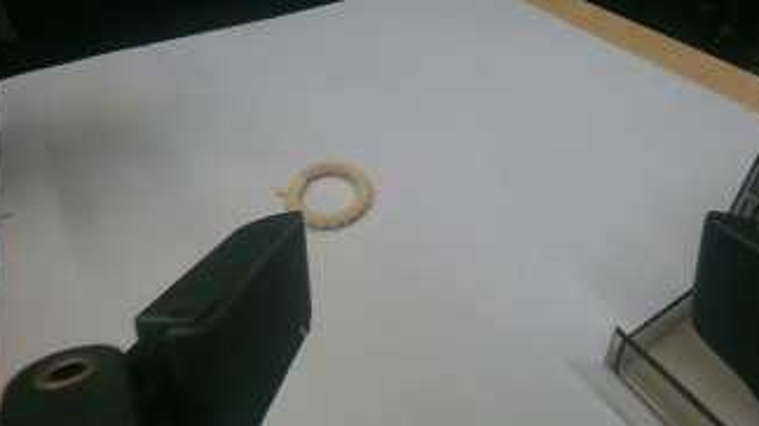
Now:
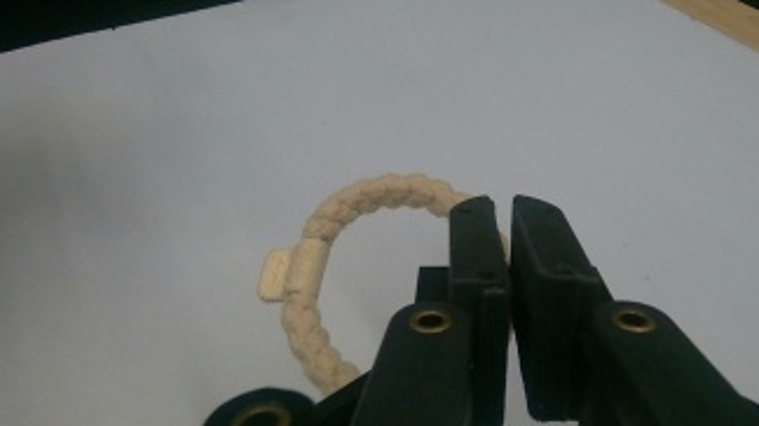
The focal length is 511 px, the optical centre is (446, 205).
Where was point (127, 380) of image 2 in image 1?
[174, 232]
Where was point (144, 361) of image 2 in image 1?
[183, 223]
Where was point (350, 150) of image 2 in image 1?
[316, 113]
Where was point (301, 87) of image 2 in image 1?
[282, 78]
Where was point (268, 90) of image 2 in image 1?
[259, 80]
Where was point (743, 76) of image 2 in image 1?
[599, 61]
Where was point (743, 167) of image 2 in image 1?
[584, 113]
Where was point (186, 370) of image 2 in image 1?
[210, 227]
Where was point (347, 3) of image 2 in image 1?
[318, 24]
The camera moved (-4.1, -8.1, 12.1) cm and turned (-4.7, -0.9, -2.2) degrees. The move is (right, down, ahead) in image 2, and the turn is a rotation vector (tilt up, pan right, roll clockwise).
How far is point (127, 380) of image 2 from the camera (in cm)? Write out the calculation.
Same point in image 1: (174, 232)
Lens distortion: small
With the camera's turn undone = (174, 232) rotated by (4.7, 0.9, 2.2) degrees = (184, 180)
Shift in y = 180 − 380 = -200 px
Pixels from centre = 180 − 205 = -25 px
Depth = (focal length × move down − pixels from centre × move ahead) / shift = (511 × (-8.1) − (-25) × 12.1) / (-200) = (-4139.1 − (-302.5)) / (-200) = -3836.6 / (-200) = 19.2 cm
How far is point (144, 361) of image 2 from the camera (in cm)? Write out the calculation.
Same point in image 1: (183, 223)
Lens distortion: small
With the camera's turn undone = (183, 223) rotated by (4.7, 0.9, 2.2) degrees = (193, 171)
Shift in y = 171 − 361 = -190 px
Pixels from centre = 171 − 205 = -34 px
Depth = (focal length × move down − pixels from centre × move ahead) / shift = (511 × (-8.1) − (-34) × 12.1) / (-190) = (-4139.1 − (-411.4)) / (-190) = -3727.7 / (-190) = 19.6 cm
